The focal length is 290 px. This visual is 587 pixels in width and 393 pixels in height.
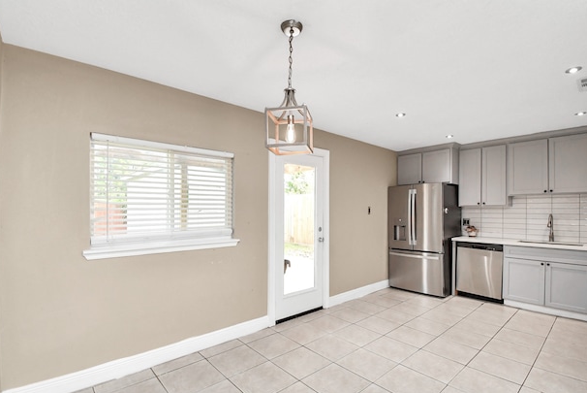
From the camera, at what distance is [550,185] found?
4036 millimetres

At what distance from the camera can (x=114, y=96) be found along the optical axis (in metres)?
2.43

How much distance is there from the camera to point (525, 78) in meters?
2.43

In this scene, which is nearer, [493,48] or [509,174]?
[493,48]

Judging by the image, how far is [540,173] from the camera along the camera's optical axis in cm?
413

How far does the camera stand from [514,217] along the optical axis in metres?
4.60

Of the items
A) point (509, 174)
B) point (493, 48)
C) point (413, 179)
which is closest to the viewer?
point (493, 48)

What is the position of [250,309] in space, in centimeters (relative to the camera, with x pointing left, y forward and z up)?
(47, 324, -124)

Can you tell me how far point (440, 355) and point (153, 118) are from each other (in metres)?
3.43

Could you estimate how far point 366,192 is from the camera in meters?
4.77

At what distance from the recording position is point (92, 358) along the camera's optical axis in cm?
229

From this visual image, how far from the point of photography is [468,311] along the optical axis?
3.98 m

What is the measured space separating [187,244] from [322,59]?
6.49ft

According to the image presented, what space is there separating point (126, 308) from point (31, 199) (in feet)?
3.51

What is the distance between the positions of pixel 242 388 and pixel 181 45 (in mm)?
2556

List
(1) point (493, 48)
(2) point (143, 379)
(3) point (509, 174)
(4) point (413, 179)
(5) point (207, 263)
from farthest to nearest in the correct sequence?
1. (4) point (413, 179)
2. (3) point (509, 174)
3. (5) point (207, 263)
4. (2) point (143, 379)
5. (1) point (493, 48)

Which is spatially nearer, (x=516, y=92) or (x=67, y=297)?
(x=67, y=297)

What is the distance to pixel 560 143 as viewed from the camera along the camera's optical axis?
395cm

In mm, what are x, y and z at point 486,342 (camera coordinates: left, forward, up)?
(-2033, 3040, -1529)

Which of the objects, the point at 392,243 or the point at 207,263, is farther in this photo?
the point at 392,243

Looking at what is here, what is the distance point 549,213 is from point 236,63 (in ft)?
15.9

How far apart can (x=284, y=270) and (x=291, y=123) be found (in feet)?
7.66

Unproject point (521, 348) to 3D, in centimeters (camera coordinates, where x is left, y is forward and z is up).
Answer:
(-228, 289, -152)
